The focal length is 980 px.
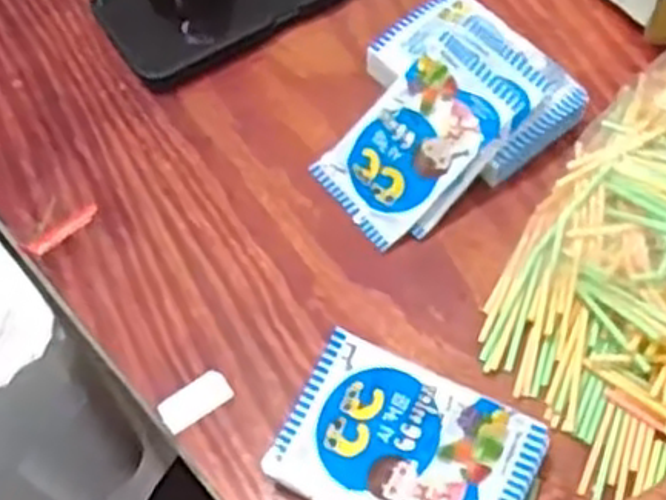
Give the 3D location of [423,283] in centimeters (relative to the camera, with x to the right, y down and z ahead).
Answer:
(4.6, 1.7, 49.5)

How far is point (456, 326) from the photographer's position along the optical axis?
482mm

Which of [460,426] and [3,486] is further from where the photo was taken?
[3,486]

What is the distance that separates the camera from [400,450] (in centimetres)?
43.5

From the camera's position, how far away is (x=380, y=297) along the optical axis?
1.622 feet

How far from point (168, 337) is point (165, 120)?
0.435ft

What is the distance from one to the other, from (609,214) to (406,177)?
0.345 ft

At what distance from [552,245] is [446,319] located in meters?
0.064

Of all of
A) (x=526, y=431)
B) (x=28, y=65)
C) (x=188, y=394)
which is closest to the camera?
(x=526, y=431)

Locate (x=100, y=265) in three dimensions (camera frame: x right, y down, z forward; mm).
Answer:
(-116, 8, 512)

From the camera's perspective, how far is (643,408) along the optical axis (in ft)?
1.465

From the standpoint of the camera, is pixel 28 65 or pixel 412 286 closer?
pixel 412 286

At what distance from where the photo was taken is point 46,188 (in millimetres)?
539

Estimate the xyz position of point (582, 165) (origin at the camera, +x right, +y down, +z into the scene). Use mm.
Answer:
(128, -43, 495)

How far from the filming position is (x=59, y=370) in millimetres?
506

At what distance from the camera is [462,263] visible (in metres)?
0.496

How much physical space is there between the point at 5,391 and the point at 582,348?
27.4 centimetres

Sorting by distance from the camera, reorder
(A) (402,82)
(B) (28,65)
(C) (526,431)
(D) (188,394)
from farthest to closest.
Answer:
(B) (28,65) → (A) (402,82) → (D) (188,394) → (C) (526,431)

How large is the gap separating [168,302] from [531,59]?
0.750 ft

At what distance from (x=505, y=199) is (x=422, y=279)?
2.55 inches

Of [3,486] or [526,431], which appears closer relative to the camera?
[526,431]

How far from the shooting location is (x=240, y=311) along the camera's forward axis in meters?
0.493

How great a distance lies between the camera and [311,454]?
437 millimetres
